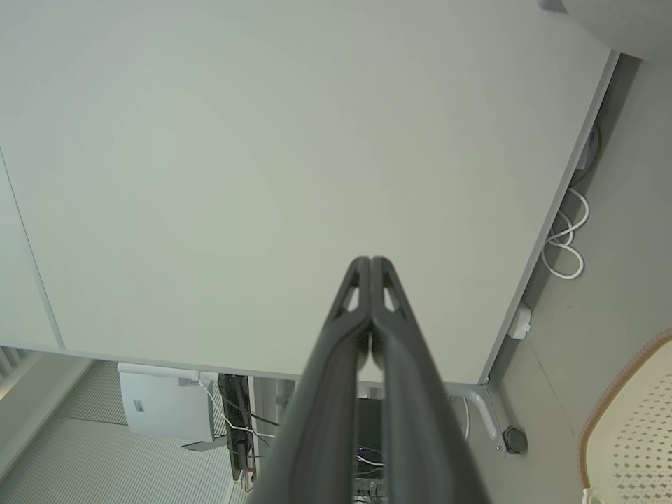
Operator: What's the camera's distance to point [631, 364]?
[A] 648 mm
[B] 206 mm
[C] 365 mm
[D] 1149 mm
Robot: C
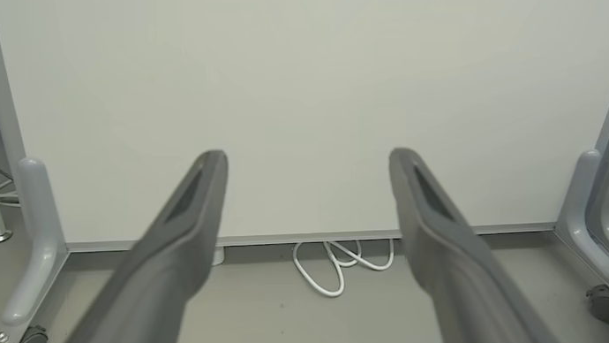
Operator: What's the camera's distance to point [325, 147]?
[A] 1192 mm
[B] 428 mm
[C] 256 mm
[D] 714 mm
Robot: D
